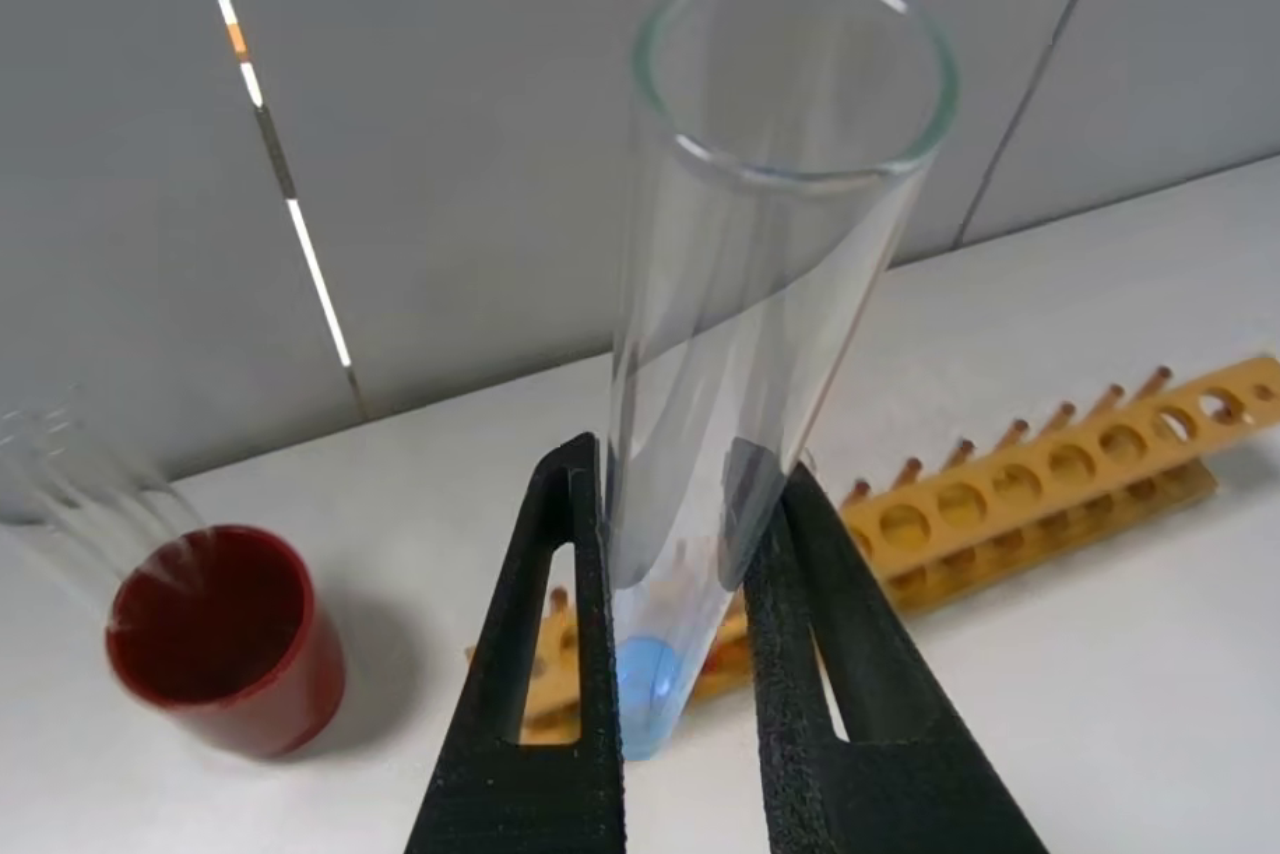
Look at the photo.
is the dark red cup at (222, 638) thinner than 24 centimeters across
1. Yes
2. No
1. Yes

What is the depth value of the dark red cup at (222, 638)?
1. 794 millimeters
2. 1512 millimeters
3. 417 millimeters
3. 417 millimeters

